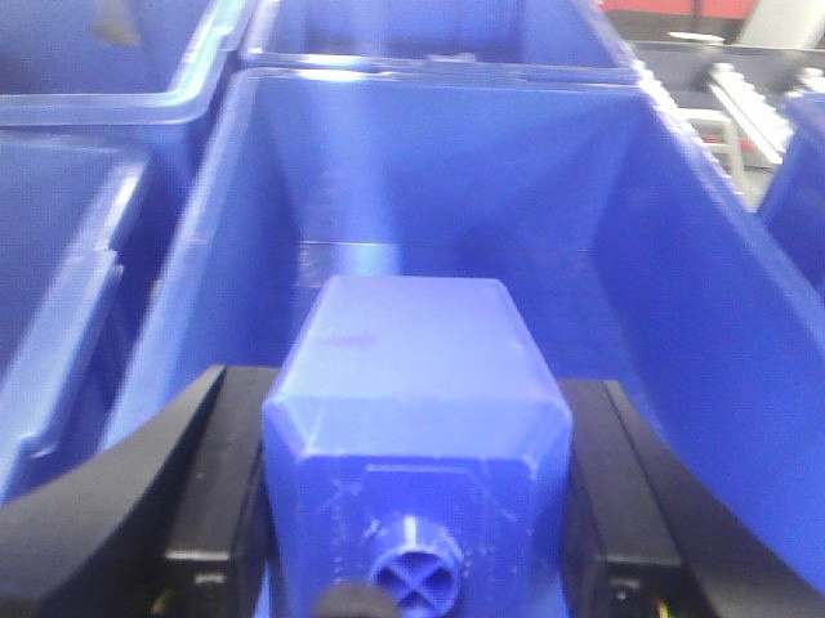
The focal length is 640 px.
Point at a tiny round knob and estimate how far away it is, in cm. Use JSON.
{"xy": [415, 574], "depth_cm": 8.2}
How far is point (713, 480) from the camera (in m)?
0.393
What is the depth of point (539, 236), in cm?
60.4
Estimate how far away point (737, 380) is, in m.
0.374
